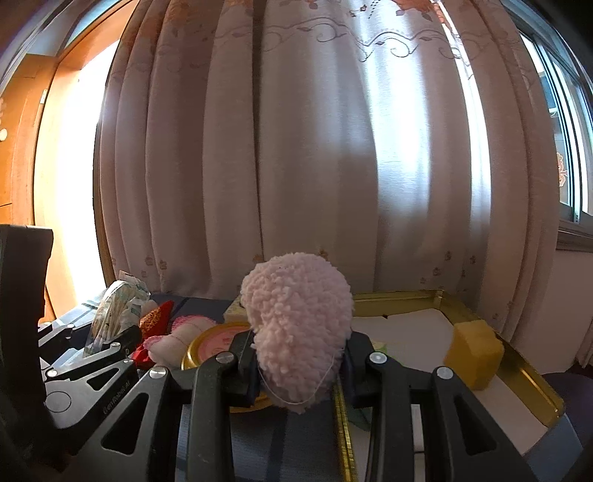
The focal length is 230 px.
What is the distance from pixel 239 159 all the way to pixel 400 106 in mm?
282

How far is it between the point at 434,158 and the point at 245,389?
397 mm

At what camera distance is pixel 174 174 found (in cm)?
33.3

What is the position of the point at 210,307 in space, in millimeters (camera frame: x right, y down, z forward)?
(-157, 90, 374)

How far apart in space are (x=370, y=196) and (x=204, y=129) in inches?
11.37

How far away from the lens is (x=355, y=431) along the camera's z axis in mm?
145

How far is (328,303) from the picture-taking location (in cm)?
9.8

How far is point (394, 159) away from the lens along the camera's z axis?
0.32 m

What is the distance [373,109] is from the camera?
302mm

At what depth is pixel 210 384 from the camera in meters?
0.06

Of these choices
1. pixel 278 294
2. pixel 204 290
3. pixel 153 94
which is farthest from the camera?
pixel 204 290

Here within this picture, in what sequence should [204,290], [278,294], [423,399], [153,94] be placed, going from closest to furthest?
[423,399] → [278,294] → [153,94] → [204,290]

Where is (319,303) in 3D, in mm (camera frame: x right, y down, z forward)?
(9, 20, 97)

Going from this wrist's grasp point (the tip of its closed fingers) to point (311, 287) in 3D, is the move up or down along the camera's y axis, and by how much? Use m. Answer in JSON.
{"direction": "up", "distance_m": 0.023}

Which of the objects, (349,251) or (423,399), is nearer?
(423,399)

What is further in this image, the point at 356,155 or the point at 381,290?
the point at 381,290

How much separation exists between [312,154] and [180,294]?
0.36m

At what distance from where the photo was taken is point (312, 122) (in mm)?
302

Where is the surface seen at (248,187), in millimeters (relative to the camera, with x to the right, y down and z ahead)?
(-80, -107, 343)

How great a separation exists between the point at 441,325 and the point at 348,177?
263 mm

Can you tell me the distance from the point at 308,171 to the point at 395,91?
0.712 ft

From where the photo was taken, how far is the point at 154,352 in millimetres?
191

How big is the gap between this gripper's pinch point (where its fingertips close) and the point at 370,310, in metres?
0.23

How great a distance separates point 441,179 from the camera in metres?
0.31

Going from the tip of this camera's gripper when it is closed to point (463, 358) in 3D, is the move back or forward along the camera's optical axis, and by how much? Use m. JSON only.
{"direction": "forward", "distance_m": 0.038}

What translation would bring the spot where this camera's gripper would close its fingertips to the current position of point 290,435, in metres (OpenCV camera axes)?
(-0.009, 0.118, 0.023)

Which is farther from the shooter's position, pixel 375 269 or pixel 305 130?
pixel 375 269
